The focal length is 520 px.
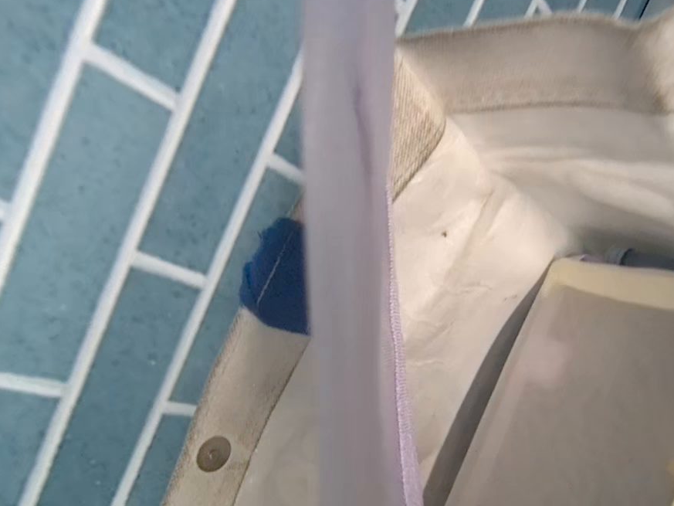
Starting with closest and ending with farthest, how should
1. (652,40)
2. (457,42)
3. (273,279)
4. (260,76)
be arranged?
(652,40) → (457,42) → (273,279) → (260,76)

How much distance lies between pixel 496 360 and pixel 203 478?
0.133 meters

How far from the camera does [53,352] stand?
0.220 meters

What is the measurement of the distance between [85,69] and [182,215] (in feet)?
0.204

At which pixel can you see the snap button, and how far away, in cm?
[213, 454], 19.1 cm

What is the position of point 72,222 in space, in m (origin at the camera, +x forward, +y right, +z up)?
(0.211, -0.103, 0.010)

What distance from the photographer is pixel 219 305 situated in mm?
255

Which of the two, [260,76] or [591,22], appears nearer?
[591,22]

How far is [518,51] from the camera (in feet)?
0.433

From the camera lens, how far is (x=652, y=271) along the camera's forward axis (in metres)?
0.172

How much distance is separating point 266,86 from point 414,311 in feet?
0.374

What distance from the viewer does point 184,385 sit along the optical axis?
0.257 metres

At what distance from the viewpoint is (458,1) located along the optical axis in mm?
282

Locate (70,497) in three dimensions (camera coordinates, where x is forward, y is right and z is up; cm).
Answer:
(24.1, -12.4, -10.8)

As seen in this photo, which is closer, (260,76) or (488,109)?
(488,109)

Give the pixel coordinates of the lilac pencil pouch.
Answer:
(350, 215)

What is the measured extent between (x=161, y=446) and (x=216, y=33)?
7.18 inches

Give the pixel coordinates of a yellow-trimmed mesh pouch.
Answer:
[641,457]

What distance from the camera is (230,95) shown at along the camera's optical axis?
9.07 inches

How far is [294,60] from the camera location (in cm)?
24.1
